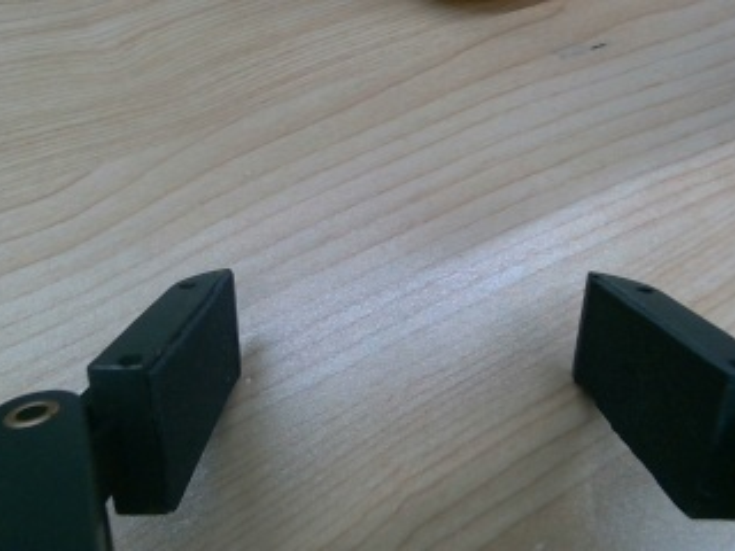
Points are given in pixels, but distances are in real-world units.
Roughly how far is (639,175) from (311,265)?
0.296ft

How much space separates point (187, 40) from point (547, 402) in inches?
5.79

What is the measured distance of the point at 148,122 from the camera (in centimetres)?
13.8

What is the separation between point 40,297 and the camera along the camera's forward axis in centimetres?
11.2

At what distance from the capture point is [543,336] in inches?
4.35

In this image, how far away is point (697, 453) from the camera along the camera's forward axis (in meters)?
0.067

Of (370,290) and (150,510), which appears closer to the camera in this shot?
(150,510)

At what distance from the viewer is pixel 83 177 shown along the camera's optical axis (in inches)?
5.06

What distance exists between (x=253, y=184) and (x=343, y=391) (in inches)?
2.32

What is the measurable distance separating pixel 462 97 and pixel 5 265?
12.7 cm

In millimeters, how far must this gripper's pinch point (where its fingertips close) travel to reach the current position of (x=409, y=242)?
18

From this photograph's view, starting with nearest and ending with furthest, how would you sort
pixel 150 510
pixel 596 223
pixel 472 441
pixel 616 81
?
pixel 150 510
pixel 472 441
pixel 596 223
pixel 616 81

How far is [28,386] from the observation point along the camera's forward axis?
10.3 centimetres

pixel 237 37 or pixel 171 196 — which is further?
pixel 237 37

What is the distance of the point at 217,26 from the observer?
159 mm

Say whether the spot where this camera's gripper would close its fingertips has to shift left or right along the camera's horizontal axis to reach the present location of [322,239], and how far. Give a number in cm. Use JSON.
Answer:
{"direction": "left", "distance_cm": 1.9}

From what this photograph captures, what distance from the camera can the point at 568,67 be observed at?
0.153m

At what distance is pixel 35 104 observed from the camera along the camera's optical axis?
0.462 ft

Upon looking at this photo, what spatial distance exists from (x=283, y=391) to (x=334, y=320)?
19 millimetres

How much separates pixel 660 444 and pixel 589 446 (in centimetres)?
2.8

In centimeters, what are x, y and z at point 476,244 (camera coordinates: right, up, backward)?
(2.6, 0.8, -12.2)

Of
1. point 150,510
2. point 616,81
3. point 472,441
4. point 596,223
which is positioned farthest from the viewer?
point 616,81

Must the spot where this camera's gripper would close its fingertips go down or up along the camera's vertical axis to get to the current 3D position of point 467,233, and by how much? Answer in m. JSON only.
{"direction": "up", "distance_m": 0.018}

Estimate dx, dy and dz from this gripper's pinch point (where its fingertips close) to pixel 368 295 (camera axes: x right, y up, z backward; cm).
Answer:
(-0.8, 0.3, -0.1)

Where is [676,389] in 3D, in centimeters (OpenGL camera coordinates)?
(4.3, -1.6, -7.0)

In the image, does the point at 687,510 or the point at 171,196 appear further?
the point at 171,196

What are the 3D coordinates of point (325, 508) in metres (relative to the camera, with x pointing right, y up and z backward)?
(-0.008, -0.044, -0.093)
